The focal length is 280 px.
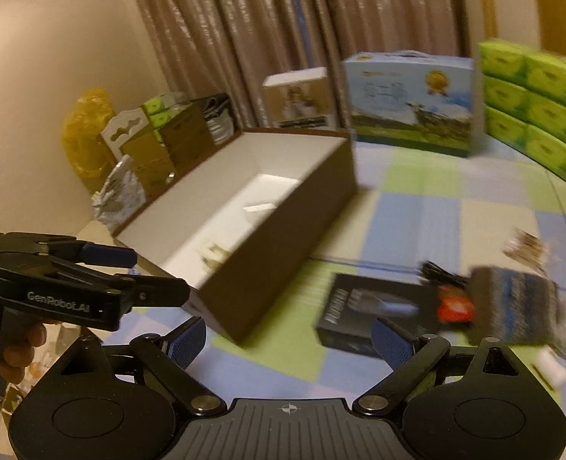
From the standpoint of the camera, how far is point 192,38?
140.8 cm

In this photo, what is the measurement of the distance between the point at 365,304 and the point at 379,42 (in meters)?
1.329

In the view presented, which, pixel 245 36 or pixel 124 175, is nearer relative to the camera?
pixel 124 175

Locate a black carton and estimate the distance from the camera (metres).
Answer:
(369,312), 0.270 metres

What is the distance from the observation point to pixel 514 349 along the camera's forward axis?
0.715 ft

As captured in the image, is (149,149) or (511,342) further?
(149,149)

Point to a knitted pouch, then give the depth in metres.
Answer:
(518, 304), 0.228 metres

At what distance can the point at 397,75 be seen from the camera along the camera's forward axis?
1.546 feet

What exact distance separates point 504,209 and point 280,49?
4.470 feet

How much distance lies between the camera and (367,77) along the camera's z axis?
0.512m

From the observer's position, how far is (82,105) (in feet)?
3.699

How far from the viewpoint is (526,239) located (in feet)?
0.926

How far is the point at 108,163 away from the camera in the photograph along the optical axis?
1.264m

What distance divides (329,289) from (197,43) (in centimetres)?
174.8

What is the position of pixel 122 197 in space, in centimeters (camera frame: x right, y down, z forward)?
(-66.5, -14.7, 105.4)

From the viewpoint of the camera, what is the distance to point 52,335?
577mm

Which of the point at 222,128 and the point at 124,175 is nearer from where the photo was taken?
the point at 124,175

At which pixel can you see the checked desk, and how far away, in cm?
[423,202], 43.2 cm

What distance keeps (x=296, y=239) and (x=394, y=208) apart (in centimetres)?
18.5

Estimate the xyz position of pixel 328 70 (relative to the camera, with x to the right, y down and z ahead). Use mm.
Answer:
(223, -816, 1284)
